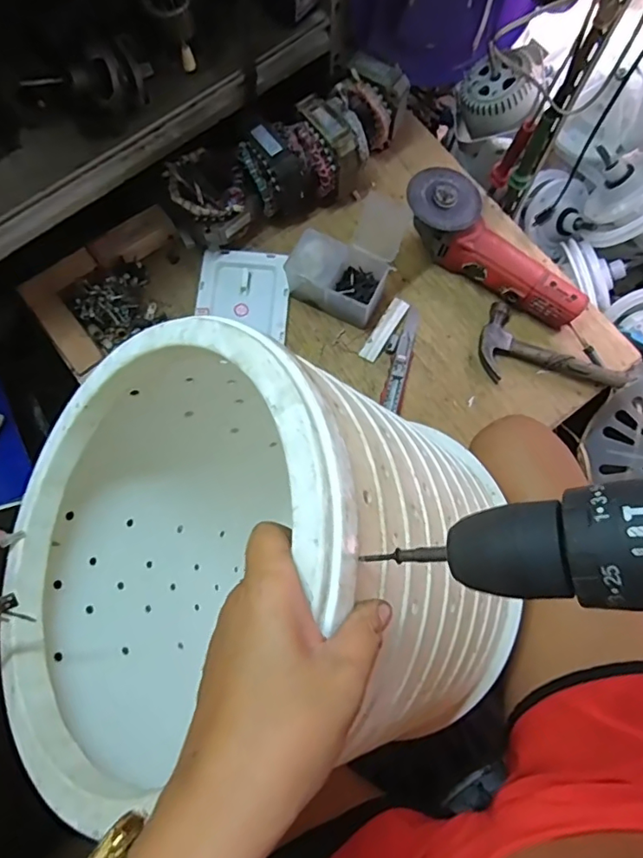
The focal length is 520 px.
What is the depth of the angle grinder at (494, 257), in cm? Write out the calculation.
Edge pixels: (411, 178), (560, 329)
Physical size: about 29.3 cm
Size in pixels = sqrt((560 - 411)^2 + (329 - 178)^2) = 212 px
Depth = focal length * physical size / size in pixels = 520 * 29.3 / 212 = 71.9 cm
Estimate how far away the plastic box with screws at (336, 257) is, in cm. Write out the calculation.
Edge pixels: (374, 191), (326, 313)
Physical size: about 17.7 cm
Size in pixels = sqrt((374 - 326)^2 + (313 - 191)^2) = 131 px
Depth = focal length * physical size / size in pixels = 520 * 17.7 / 131 = 70.3 cm
